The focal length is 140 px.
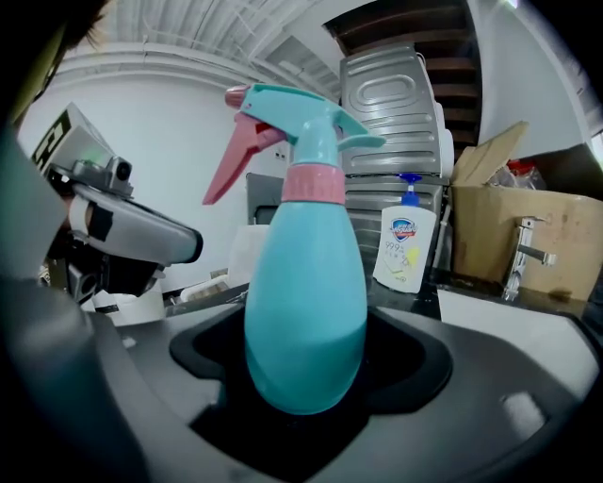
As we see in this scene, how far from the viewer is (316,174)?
0.061 meters

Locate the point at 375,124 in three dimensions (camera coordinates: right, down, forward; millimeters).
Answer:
(342, -549, 532)

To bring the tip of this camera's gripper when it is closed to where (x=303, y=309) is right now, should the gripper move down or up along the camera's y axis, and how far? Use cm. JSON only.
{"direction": "up", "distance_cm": 2.4}

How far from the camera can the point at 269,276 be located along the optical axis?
0.199 feet

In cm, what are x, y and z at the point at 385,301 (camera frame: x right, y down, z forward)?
(12.6, 9.7, 19.2)

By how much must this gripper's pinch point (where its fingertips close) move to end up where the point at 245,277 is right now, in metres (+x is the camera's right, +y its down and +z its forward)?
(-0.332, 0.174, 0.666)

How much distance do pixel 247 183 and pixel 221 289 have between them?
1.274 metres

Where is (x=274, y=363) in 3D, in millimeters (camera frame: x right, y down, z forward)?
(-14, 60, 54)

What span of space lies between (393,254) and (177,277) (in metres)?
1.974

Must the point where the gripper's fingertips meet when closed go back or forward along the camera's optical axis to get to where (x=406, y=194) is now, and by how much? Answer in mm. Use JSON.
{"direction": "forward", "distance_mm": 99}

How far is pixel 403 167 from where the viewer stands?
503 mm

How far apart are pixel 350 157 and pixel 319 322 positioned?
78.8 cm

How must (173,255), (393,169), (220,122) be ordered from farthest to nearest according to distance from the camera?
(220,122), (393,169), (173,255)

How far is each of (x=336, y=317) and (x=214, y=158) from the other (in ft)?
6.361

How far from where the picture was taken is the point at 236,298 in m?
0.185

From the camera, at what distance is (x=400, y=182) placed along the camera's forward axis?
1.722 feet

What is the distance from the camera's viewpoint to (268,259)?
63mm

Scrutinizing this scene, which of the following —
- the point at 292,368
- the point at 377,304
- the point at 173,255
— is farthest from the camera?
the point at 377,304

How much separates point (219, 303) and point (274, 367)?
0.159m

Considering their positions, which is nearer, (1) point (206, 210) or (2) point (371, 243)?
(2) point (371, 243)

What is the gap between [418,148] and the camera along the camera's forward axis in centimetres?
44.0

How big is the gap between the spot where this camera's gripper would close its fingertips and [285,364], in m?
0.054

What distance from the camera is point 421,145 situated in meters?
0.429

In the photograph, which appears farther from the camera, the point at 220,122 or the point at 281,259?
the point at 220,122

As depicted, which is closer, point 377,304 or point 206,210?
point 377,304

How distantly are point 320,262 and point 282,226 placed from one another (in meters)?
0.024

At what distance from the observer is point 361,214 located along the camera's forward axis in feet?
2.221
